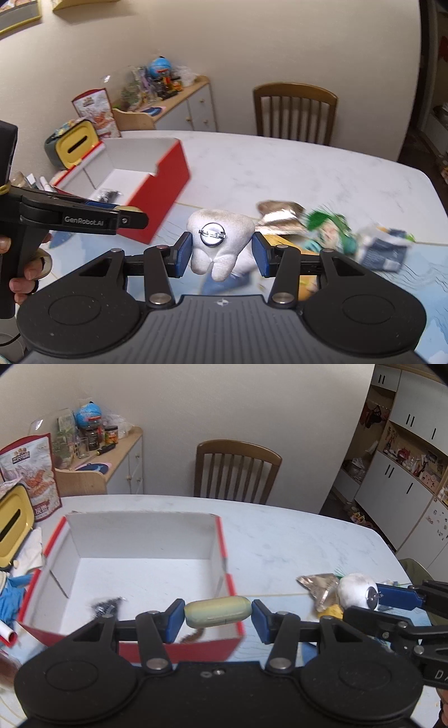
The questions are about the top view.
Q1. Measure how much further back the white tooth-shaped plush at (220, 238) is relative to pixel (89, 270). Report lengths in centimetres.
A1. Just about 6.1cm.

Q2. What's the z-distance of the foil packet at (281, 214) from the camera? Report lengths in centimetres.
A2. Roughly 34.2cm.

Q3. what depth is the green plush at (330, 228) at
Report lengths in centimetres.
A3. Maybe 30.9cm.

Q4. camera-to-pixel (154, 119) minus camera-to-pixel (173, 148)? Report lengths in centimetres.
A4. Around 35.7cm deeper.

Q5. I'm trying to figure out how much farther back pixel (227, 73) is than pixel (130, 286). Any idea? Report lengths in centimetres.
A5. Pixel (227, 73) sits 80.2cm further back.

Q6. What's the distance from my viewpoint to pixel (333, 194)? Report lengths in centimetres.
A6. The camera is 41.4cm from pixel (333, 194).

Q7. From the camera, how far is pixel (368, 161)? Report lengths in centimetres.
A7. Close to 47.6cm.

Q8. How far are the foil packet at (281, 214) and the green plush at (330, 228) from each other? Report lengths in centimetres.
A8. I'd say 8.9cm.

